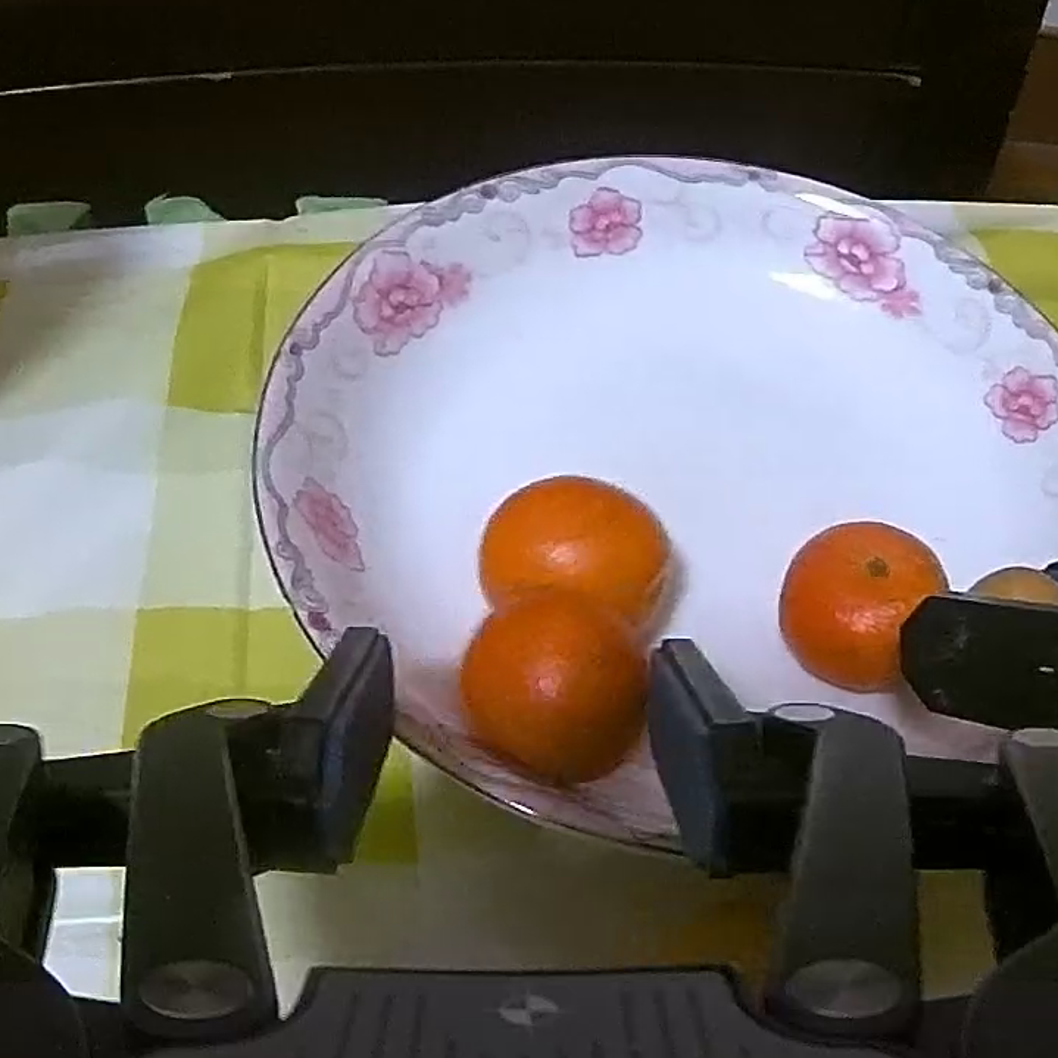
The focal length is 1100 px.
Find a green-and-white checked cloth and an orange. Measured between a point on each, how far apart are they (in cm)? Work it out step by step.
Green-and-white checked cloth: at (52, 556), depth ≈ 22.3 cm
Orange: at (861, 576), depth ≈ 19.4 cm
Gap in the image plane ≈ 16.5 cm
Depth gap = 22.3 - 19.4 = 2.9 cm
Straight-line distance = sqrt(gap in the image plane^2 + depth gap^2) = sqrt(16.5^2 + 2.9^2) = 16.8 cm
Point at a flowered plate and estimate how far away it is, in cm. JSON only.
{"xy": [762, 350], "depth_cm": 26.5}
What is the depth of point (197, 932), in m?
0.068
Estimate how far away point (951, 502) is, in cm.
23.5
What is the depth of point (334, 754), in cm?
10.9
